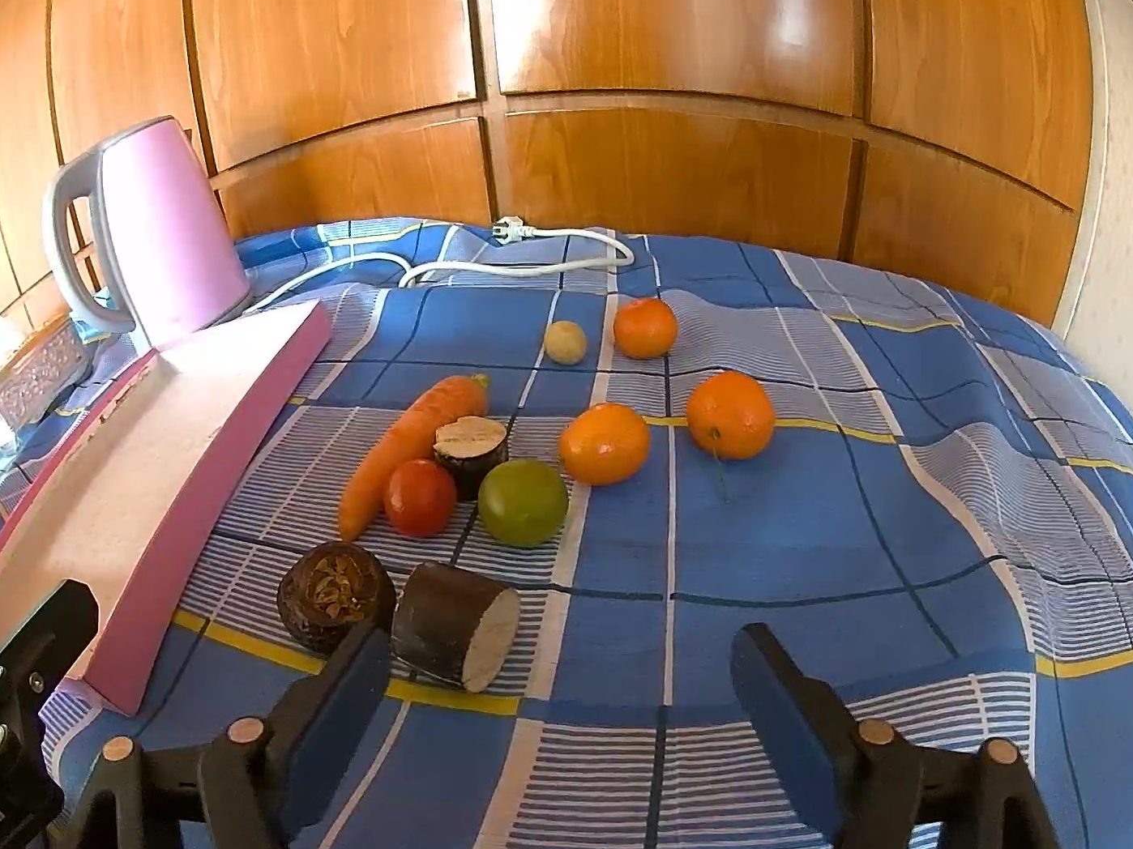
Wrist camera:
Assuming identical actual sizes, which would cover more pixels: the red tomato at (418, 494) or the small pale fruit at (562, 340)?
Answer: the red tomato
Would an on-camera flash light the small pale fruit at (562, 340) more strongly than the red tomato at (418, 494)?
Answer: no
